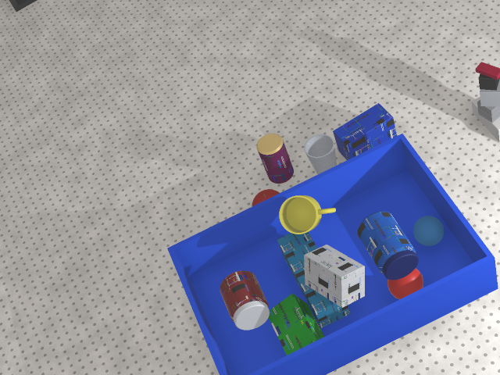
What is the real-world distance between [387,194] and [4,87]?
1.295m

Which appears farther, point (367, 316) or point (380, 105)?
point (380, 105)

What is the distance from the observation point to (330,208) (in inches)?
76.78

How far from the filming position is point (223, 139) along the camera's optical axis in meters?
2.393

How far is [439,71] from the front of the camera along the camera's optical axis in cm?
233.7

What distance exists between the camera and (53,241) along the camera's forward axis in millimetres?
2329

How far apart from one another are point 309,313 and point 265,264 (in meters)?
0.209

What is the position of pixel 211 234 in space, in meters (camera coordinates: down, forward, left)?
(0.108, 2.067, 0.088)

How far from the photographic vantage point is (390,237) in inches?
73.43

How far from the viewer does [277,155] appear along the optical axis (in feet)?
7.100

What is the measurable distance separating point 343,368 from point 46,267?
2.711ft

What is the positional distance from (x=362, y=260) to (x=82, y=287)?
2.255 ft

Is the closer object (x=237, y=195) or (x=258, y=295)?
(x=258, y=295)

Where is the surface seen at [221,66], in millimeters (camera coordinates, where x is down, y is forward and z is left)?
(-342, 2570, 81)

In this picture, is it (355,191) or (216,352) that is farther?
(355,191)

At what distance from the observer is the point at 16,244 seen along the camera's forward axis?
2.358 m

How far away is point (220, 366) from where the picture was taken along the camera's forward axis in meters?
1.834
